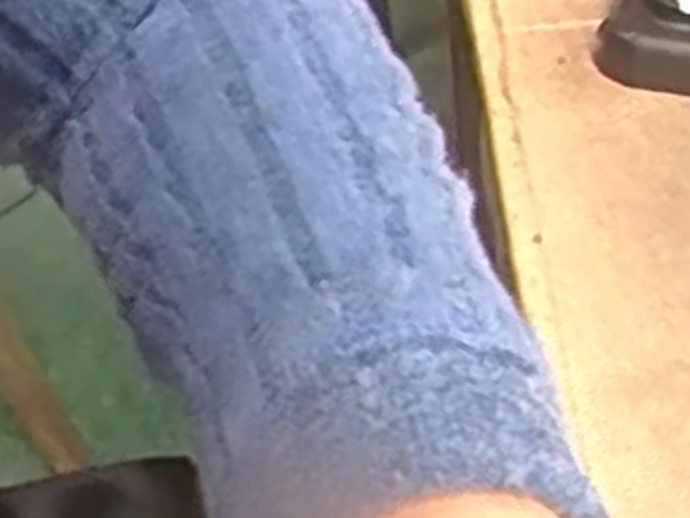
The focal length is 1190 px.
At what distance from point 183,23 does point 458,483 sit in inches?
4.78

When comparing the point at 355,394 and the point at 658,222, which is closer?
the point at 355,394

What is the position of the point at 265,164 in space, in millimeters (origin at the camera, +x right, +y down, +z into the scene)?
(-14, -17, 214)

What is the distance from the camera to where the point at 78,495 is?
13.68 inches

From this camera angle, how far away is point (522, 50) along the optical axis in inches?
16.65

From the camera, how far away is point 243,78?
226 mm

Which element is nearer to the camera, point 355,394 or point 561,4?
point 355,394

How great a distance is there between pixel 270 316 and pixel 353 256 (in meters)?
0.016

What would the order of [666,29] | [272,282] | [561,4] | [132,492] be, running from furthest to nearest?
[561,4] → [666,29] → [132,492] → [272,282]

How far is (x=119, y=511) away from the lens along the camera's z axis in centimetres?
34.6

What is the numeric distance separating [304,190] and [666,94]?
0.229 m

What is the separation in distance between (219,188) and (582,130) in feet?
0.696

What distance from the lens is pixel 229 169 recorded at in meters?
0.214

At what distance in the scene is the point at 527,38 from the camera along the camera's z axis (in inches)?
16.74

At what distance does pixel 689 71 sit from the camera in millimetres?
392

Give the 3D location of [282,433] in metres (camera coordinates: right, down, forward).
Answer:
(-0.009, 0.025, 0.175)

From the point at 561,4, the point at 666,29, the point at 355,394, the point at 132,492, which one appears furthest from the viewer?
the point at 561,4

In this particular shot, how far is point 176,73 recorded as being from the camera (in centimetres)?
23.3

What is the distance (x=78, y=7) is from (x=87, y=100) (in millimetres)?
23

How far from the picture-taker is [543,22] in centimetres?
42.8

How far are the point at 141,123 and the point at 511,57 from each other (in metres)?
0.219

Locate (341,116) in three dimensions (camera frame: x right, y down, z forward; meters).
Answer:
(-0.001, -0.026, 0.220)

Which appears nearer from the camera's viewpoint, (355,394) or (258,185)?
(355,394)
